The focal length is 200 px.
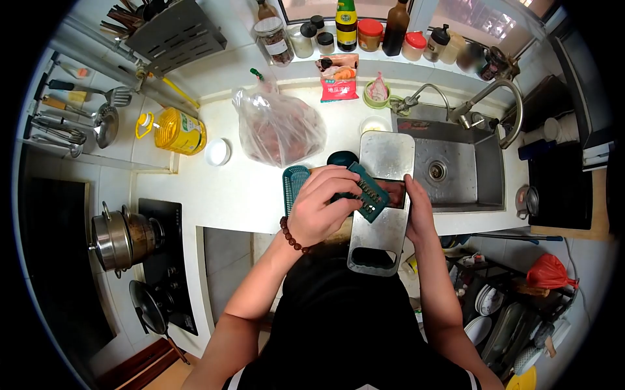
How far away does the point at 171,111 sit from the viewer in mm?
599

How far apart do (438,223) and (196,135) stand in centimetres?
103.7

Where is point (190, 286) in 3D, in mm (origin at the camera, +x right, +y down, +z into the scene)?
(-643, 490, 780)

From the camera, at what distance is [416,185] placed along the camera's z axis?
347 mm

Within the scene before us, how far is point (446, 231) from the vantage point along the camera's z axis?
0.673 m

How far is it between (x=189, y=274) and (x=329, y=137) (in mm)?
920

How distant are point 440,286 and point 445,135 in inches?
37.85

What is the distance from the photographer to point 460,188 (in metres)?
0.844

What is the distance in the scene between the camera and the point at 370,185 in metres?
0.294

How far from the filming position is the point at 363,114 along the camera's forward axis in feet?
2.298

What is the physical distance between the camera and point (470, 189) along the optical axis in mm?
825

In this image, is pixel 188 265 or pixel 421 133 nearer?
pixel 188 265

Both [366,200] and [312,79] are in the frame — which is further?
[312,79]

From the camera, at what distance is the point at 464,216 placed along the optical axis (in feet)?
2.054

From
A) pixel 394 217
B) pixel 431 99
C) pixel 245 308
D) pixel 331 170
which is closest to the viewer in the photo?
pixel 331 170

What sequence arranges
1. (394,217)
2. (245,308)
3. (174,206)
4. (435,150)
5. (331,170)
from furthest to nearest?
1. (435,150)
2. (174,206)
3. (394,217)
4. (245,308)
5. (331,170)

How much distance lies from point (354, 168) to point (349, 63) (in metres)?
0.473

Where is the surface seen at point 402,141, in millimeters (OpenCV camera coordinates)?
(161, -92, 347)

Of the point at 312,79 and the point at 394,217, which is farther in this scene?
the point at 312,79

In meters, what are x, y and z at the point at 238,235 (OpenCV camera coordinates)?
(-0.431, 0.245, 1.016)

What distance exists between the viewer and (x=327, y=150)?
2.327 ft

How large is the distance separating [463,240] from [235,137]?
5.195ft

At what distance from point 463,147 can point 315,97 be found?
796 millimetres
